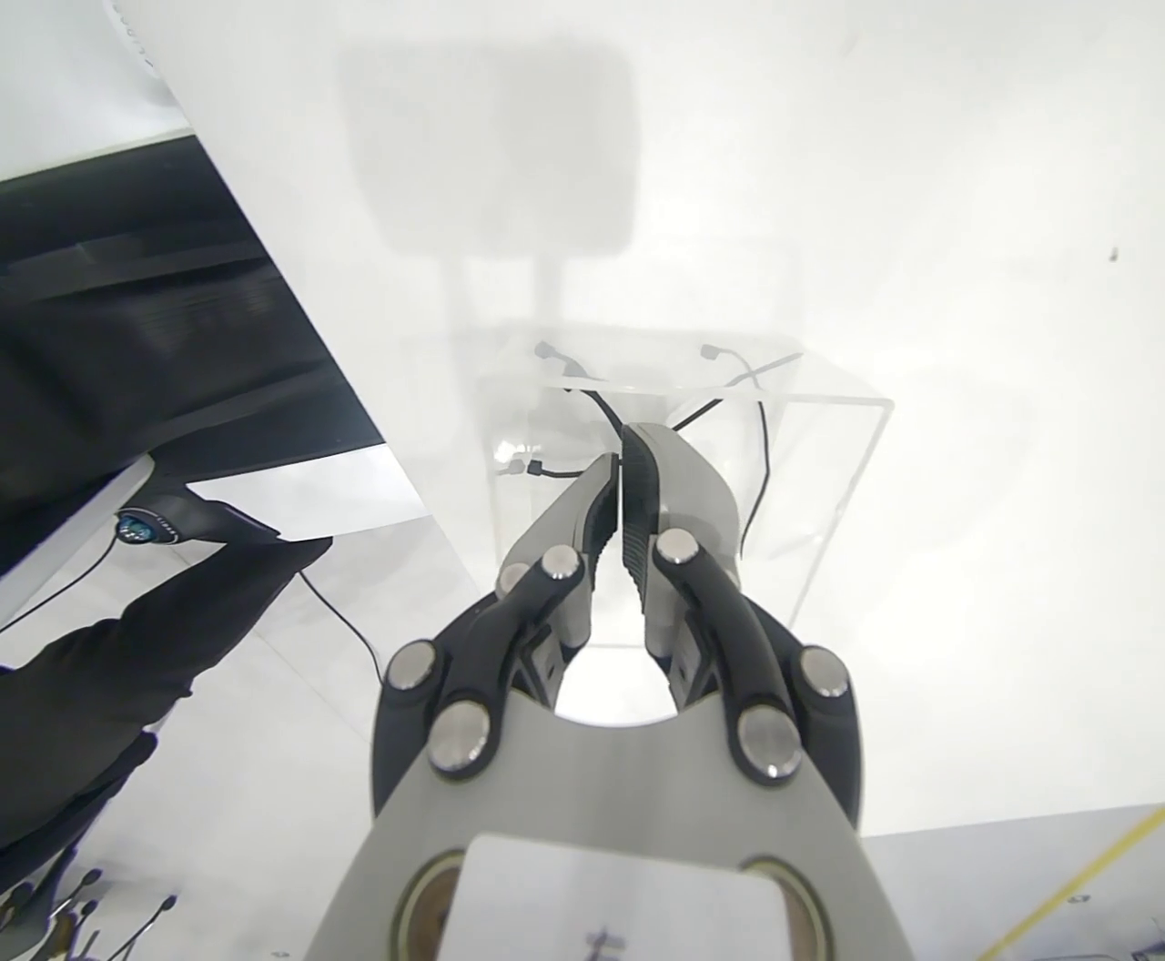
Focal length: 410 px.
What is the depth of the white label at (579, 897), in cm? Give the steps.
Physical size ≈ 3.4 cm
Opposite edges: (454, 897), (782, 897)
Size in pixels = 782 - 454 = 328 px
Distance from the camera = focal length × physical size / size in pixels = 410 × 3.4 / 328 = 4.2 cm
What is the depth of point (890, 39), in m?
0.093
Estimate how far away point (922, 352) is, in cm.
13.0
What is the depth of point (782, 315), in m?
0.123
